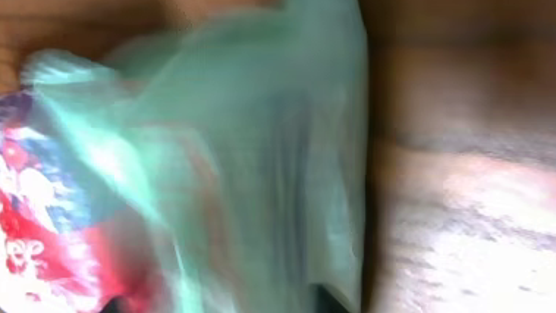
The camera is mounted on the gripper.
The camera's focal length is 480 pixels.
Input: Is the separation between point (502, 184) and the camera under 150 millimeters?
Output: yes
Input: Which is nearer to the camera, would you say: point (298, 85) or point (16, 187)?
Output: point (298, 85)
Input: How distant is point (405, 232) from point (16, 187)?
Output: approx. 124 millimeters
